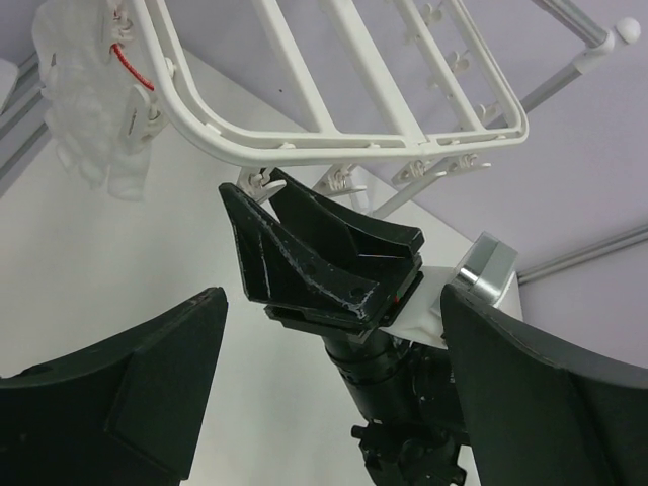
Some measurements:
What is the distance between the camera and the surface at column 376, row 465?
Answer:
Looks like 30.7 centimetres.
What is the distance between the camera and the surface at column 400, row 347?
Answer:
Looks like 27.5 centimetres.
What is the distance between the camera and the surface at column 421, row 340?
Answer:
Looks like 22.0 centimetres.
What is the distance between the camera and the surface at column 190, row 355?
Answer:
Looks like 11.3 centimetres.
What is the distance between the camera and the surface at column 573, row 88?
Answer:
Looks like 69.0 centimetres.
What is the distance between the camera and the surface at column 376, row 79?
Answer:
Looks like 31.5 centimetres.
